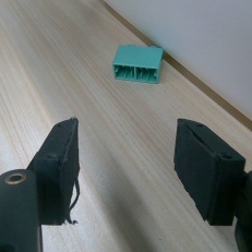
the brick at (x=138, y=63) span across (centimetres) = 3.1
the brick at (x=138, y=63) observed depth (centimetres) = 15.7
